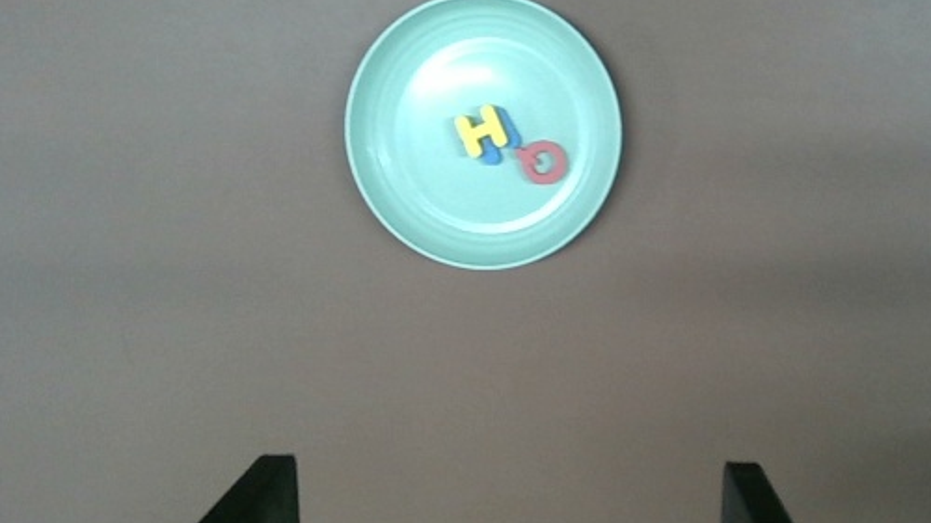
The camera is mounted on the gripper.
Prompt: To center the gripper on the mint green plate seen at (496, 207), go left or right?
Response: Left.

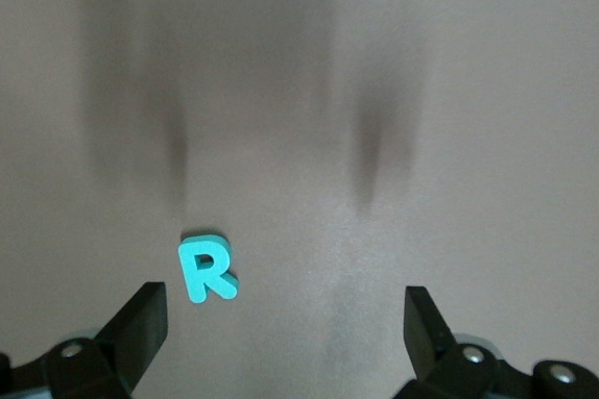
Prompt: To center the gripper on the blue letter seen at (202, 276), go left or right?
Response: Left.

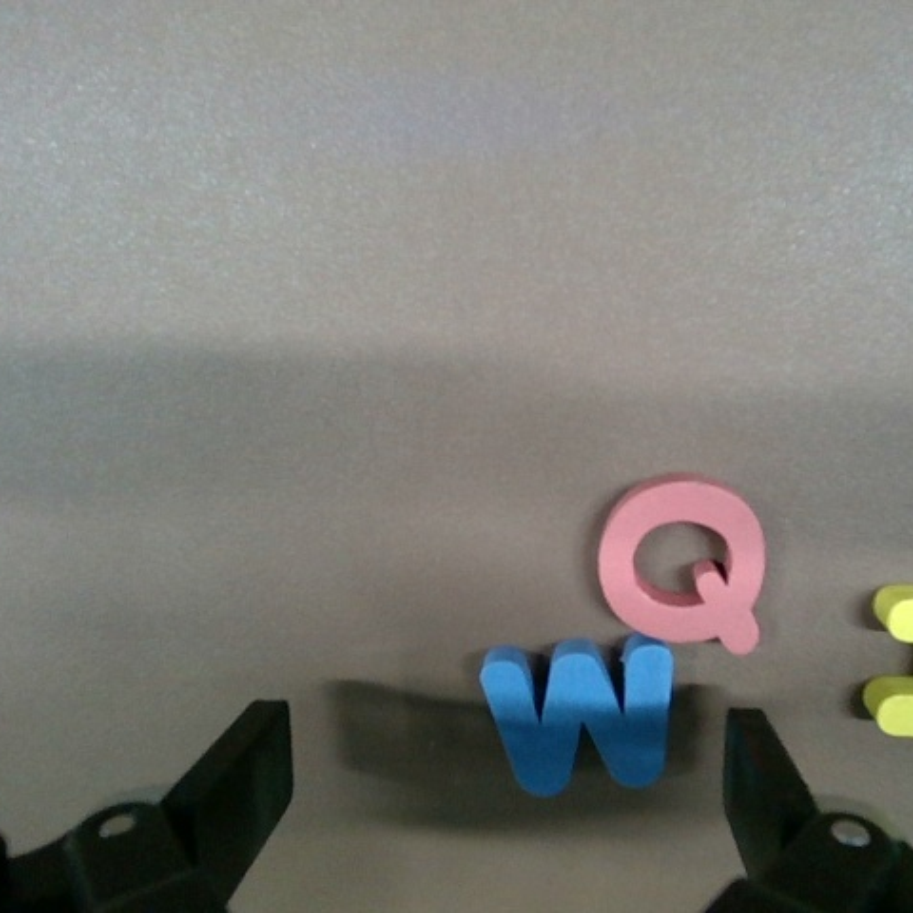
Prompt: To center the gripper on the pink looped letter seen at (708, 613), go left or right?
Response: Right.

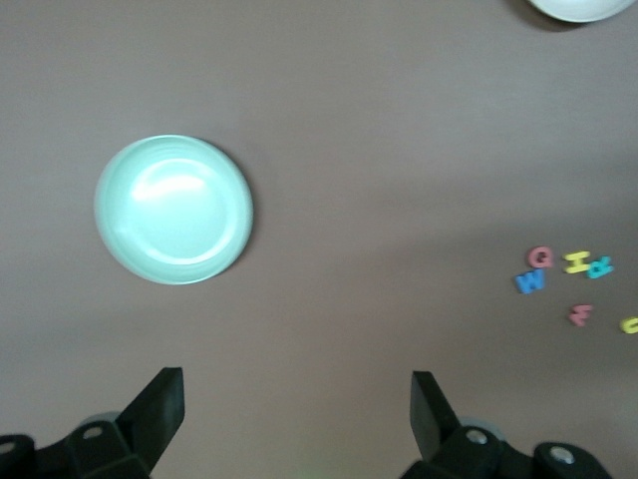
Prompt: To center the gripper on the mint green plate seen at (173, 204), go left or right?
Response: Left.

